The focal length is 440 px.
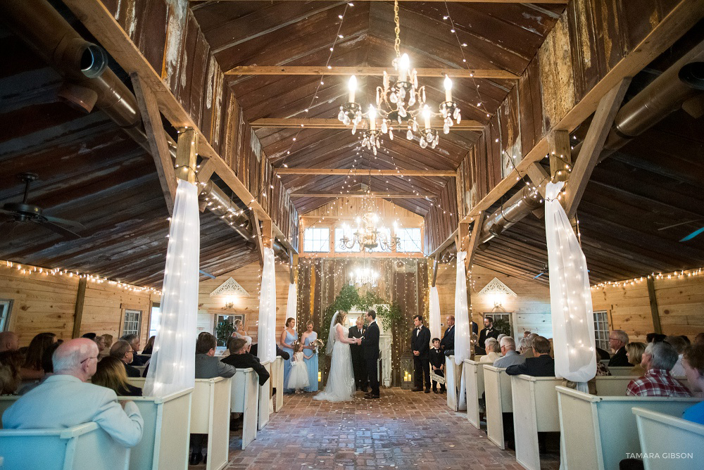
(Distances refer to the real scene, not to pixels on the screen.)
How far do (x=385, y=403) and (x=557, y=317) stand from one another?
16.8 ft

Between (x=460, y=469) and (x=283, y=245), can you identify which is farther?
(x=283, y=245)

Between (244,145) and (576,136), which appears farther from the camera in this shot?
(244,145)

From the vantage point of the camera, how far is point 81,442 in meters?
2.29

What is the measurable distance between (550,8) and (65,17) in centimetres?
436

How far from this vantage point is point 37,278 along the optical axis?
7.80 m

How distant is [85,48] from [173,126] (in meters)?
1.79

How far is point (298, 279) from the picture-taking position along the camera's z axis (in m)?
12.6

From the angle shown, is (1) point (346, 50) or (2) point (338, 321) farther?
(2) point (338, 321)

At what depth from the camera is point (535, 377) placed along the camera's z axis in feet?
14.3

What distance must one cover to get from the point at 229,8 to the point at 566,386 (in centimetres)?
509

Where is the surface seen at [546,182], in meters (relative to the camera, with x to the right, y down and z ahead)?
(2.23, -0.60, 5.02)

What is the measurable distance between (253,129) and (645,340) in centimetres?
915

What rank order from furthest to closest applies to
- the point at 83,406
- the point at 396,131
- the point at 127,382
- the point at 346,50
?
the point at 396,131
the point at 346,50
the point at 127,382
the point at 83,406

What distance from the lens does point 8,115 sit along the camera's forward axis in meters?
3.92

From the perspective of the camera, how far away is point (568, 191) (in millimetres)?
4316

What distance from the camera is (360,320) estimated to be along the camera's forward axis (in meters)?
9.66

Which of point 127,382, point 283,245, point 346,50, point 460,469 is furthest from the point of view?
point 283,245

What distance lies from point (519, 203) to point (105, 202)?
19.2ft

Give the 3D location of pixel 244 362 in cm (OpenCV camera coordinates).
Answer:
(-135, 161, 552)

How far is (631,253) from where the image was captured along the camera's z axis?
8.38 meters

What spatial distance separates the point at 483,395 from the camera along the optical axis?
6637mm

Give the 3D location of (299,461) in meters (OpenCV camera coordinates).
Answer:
(-0.57, 2.44, 4.72)
